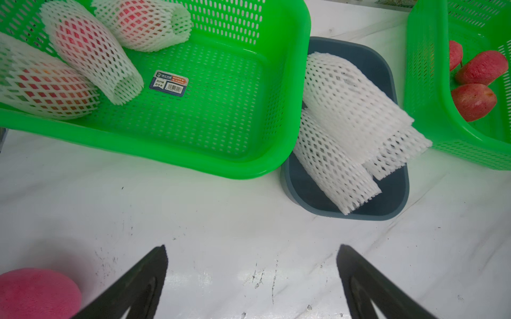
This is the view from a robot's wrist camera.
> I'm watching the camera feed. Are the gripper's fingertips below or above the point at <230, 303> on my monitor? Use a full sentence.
In the frame, the gripper's fingertips are above the point at <230, 303>.
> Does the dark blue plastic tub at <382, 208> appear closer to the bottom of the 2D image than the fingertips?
No.
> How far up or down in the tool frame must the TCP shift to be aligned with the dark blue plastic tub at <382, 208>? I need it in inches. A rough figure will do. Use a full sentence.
The up/down offset of the dark blue plastic tub at <382, 208> from the tool axis, in the gripper's frame, is 3 in down.
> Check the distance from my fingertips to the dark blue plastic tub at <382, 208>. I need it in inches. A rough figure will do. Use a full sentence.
Distance from the claw tips to the dark blue plastic tub is estimated at 8 in.
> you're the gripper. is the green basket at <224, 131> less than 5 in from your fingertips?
No.
